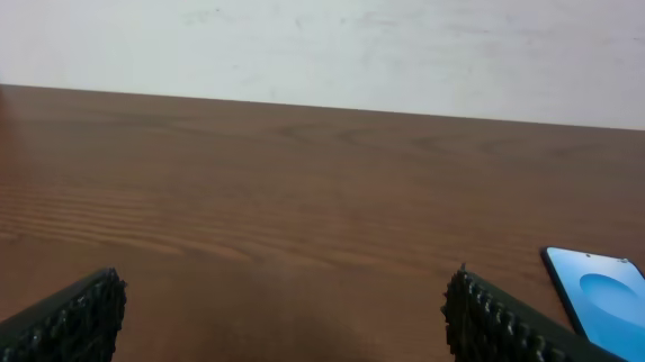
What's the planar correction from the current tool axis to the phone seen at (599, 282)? 264 millimetres right / 156 millimetres down.
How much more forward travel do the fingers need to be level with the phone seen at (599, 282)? 160 millimetres.
